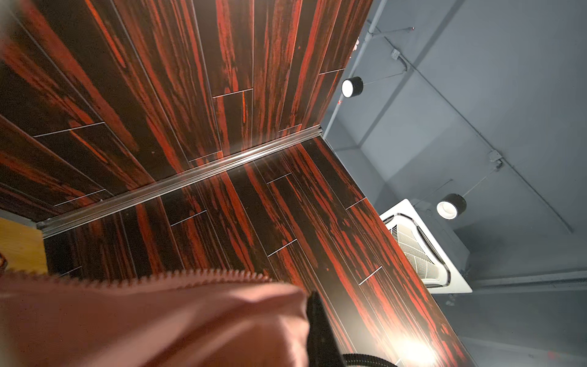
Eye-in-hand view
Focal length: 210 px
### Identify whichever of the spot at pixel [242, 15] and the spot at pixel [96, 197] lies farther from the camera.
spot at pixel [96, 197]

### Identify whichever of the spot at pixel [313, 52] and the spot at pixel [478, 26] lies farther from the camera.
spot at pixel [478, 26]

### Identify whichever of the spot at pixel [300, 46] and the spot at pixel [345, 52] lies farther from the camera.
spot at pixel [345, 52]

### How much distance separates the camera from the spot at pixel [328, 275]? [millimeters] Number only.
684

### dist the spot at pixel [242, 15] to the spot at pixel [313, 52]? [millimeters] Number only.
230

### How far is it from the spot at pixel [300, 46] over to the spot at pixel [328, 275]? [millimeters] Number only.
640

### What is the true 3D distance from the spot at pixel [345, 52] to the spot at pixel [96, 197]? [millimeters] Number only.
839

